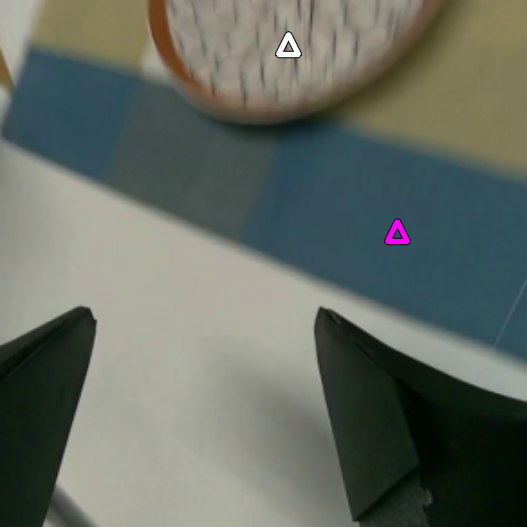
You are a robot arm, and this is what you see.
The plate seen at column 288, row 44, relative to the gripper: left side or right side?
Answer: right
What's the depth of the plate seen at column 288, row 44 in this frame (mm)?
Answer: ~287 millimeters
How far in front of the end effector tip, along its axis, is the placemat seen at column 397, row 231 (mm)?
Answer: ~97 millimeters
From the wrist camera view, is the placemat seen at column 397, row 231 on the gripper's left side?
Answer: no
